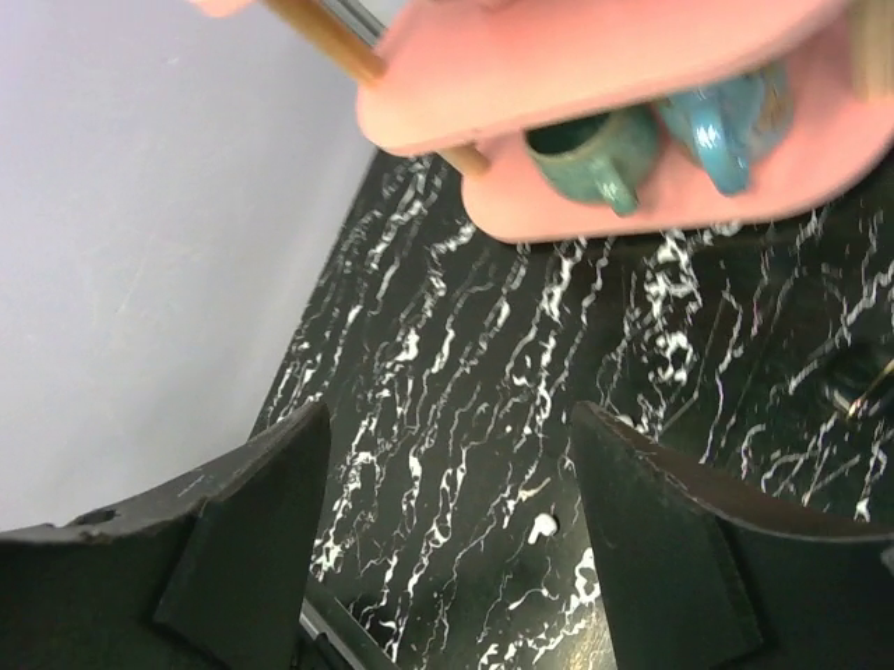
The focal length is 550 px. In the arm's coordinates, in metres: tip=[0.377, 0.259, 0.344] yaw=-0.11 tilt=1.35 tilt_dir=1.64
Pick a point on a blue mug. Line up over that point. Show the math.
Blue mug: at (731, 122)
Going straight down, the gripper lands at: (740, 512)
Offset right in the picture ~ 0.068 m
Offset up in the picture ~ 0.228 m
Picture right, in the arm's axes = (cos(yaw), sin(yaw)) = (cos(-0.11), sin(-0.11)) = (0.994, -0.110)
Picture up, in the arm's axes = (-sin(yaw), cos(yaw)) = (0.110, 0.994)
Move = offset right * picture right + offset up * picture up = 0.068 * (0.994, -0.110) + 0.228 * (0.110, 0.994) = (0.093, 0.219) m
Goal = tip + move = (0.377, 0.259) + (0.093, 0.219) = (0.470, 0.478) m
Length of the move = sqrt(0.093**2 + 0.219**2) = 0.238 m
Lined up to begin with (within 0.02 m)? 0.238 >= 0.02, so no
